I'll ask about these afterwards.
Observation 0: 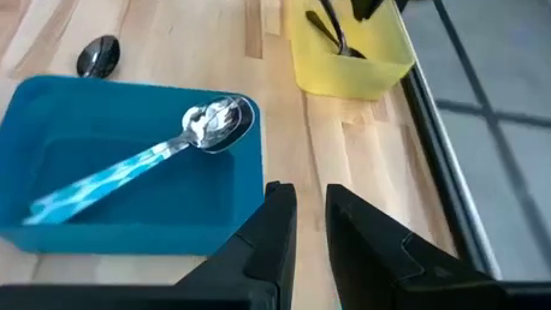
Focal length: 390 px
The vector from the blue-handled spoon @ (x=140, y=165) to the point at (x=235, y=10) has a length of 0.289m.
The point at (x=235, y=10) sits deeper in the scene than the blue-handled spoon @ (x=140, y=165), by 0.202m.
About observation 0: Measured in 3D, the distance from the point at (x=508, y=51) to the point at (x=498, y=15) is 0.404m.
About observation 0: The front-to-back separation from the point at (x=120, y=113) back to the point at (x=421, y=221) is 0.053m.
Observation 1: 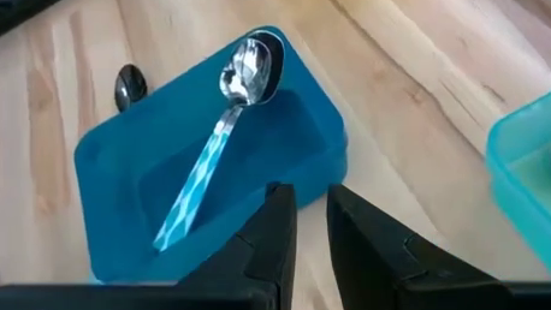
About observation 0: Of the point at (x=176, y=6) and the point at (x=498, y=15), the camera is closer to the point at (x=176, y=6).
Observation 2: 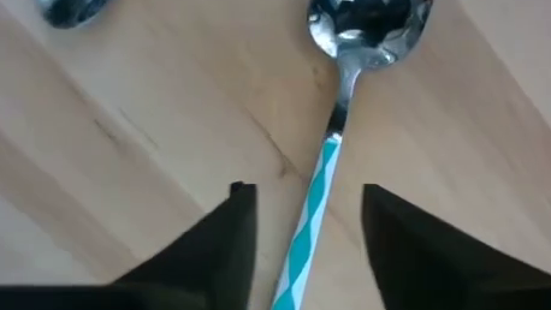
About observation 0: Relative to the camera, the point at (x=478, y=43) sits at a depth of 2.248m.
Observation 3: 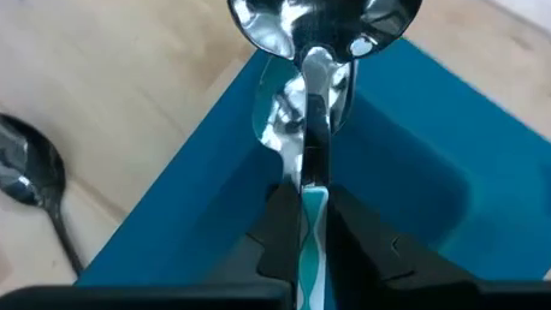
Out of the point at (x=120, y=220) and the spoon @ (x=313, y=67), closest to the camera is the spoon @ (x=313, y=67).
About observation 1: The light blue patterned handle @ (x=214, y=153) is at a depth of 0.294m.
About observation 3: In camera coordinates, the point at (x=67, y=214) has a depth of 0.215m.
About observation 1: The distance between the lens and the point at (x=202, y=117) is 0.336m.
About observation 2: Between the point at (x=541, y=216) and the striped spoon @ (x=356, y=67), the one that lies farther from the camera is the point at (x=541, y=216).
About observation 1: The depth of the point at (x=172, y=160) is 0.349m.
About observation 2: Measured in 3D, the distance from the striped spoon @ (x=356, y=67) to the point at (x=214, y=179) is 0.077m.
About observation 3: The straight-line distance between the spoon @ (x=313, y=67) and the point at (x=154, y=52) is 0.138m.
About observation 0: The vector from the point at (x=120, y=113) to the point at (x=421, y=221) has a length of 0.300m.
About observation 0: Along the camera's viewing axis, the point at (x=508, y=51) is 2.285m out.
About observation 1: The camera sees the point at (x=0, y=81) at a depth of 0.499m.
